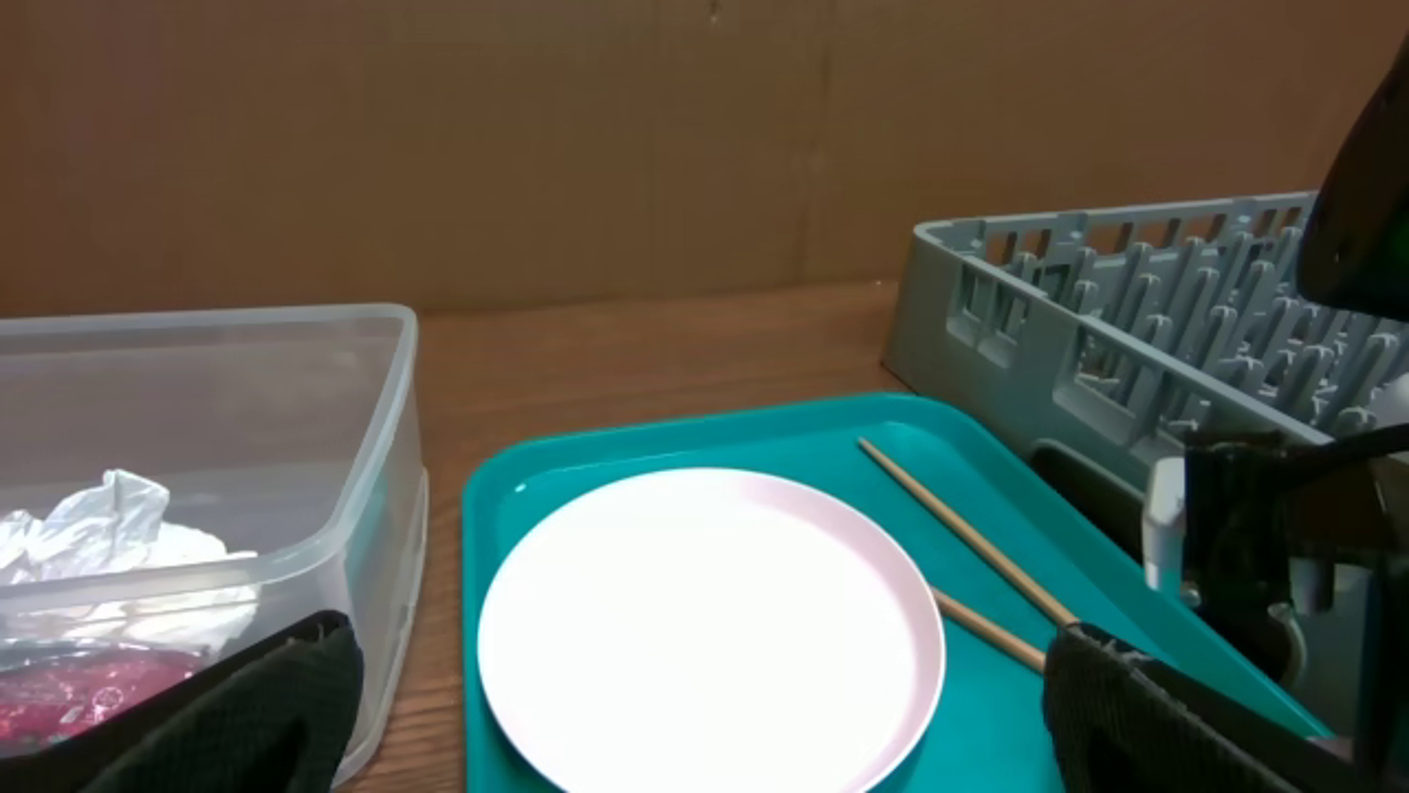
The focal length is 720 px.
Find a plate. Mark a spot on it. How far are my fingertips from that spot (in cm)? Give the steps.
Where the fingertips would meet: pixel (699, 652), depth: about 9.5 cm
Plate: pixel (712, 631), depth: about 30.5 cm
Forward = object depth - fingertip depth = 30.5 - 9.5 = 21.0 cm
Right of the fingertips: about 0.3 cm
Down from the fingertips: about 6.5 cm
Straight-line distance = sqrt(forward^2 + right^2 + down^2) = sqrt(21.0^2 + 0.3^2 + 6.5^2) = 22.0 cm
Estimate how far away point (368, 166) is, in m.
0.523
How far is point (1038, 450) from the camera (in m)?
0.408
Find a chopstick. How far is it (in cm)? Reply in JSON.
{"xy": [985, 549], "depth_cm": 35.5}
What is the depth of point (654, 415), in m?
0.468
